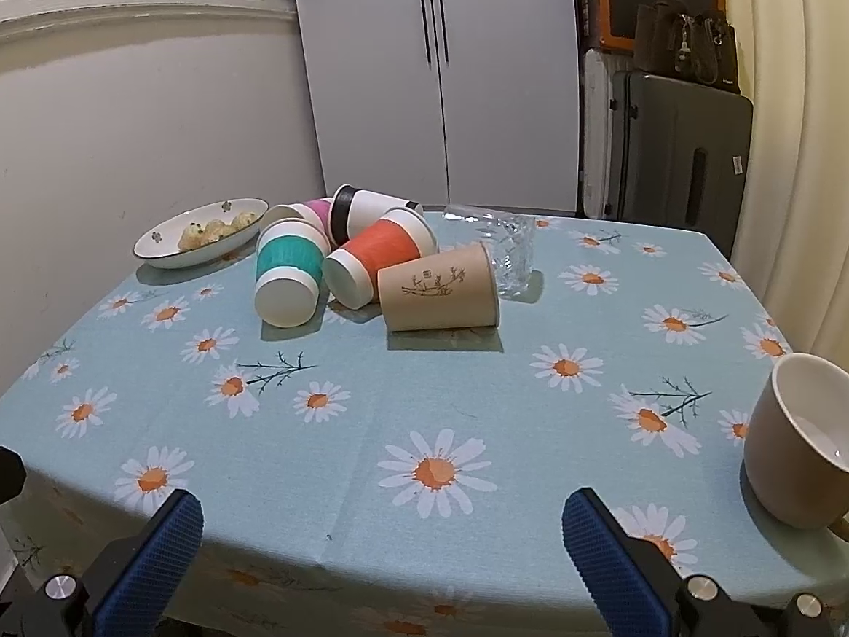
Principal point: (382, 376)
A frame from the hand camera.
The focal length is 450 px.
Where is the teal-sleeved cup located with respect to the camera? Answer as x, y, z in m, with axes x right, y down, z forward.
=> (-0.075, -0.107, 0.384)
